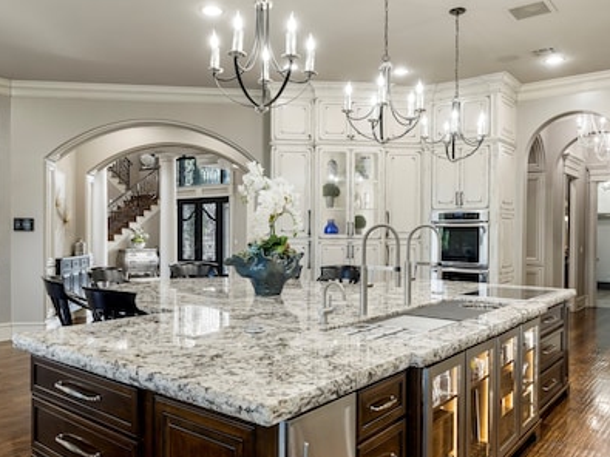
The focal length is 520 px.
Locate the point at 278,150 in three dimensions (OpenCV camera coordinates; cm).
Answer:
(-30, -91, 606)

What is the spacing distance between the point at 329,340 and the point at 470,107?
4.71 m

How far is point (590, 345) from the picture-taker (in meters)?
6.09

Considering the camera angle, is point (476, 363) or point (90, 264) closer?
point (476, 363)

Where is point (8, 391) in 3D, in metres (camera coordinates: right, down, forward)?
(-2.40, 1.32, 4.14)

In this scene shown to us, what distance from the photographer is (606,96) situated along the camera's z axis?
18.8 feet

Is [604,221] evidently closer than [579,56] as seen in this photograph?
No

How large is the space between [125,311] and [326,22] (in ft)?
9.45

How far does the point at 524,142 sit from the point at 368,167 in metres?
1.87

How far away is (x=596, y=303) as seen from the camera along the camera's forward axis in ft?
31.4

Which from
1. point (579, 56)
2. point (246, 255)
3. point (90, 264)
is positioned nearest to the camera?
point (246, 255)

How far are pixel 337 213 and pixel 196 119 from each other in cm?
216

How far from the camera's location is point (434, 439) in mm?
2025

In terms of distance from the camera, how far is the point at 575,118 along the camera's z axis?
802cm

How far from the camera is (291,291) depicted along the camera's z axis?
12.0 feet

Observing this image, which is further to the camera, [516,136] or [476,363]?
[516,136]

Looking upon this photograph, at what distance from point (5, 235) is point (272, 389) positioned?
19.6 ft

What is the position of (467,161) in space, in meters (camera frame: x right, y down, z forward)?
(1.86, -0.77, 5.96)

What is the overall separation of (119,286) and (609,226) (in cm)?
1201

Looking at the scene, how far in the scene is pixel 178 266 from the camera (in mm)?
5232

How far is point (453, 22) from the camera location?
4.34 m

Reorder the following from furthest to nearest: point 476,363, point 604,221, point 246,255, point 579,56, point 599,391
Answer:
point 604,221
point 579,56
point 599,391
point 246,255
point 476,363

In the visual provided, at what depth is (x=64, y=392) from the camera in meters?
1.88
